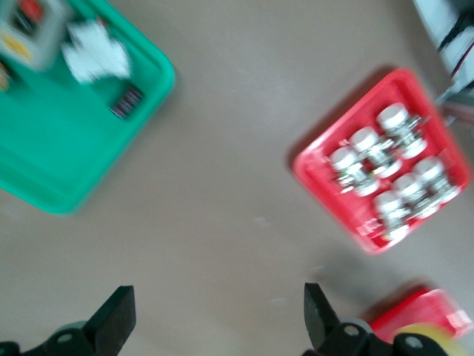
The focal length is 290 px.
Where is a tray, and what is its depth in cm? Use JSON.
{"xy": [354, 211], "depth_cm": 62.2}
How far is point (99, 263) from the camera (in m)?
0.586
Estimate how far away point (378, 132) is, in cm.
53.7
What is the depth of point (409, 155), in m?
0.534
